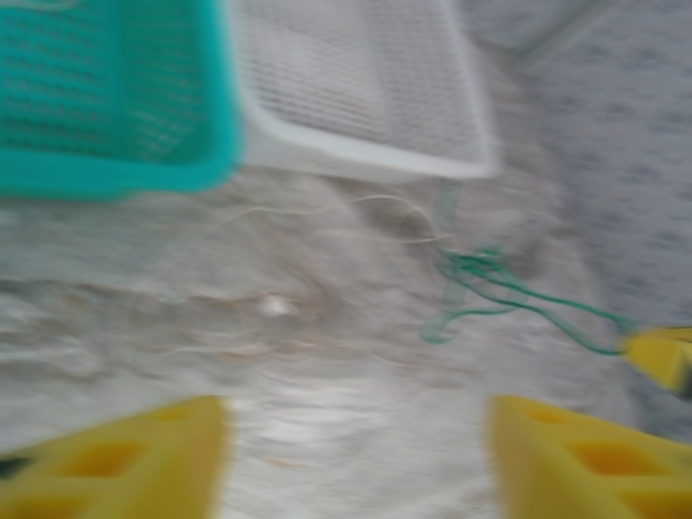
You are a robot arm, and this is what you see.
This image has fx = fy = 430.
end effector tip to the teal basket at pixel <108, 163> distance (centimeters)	16.3
